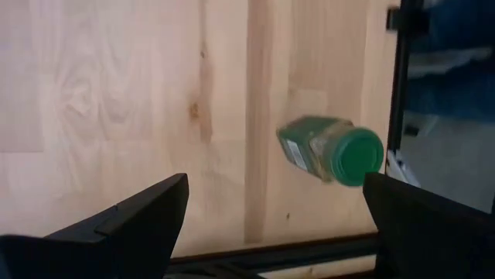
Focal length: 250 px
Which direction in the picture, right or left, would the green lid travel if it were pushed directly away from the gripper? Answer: right
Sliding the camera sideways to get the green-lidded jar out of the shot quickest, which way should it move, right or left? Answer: left
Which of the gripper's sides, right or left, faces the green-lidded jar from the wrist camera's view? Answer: right
